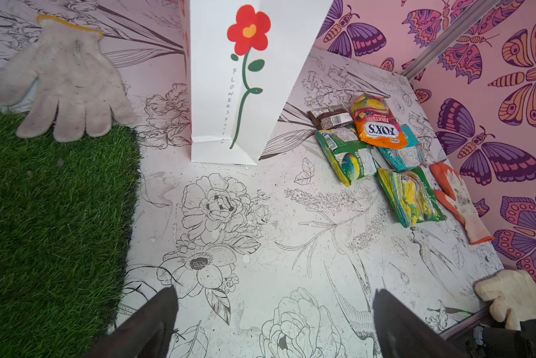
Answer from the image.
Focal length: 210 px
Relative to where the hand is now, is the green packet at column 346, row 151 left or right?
right
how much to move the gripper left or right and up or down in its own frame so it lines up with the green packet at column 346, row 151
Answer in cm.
right by 15.9, then down by 5.7
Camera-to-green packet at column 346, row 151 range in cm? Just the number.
44.1
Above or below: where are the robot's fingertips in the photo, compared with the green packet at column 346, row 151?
below
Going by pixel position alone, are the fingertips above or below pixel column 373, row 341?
above
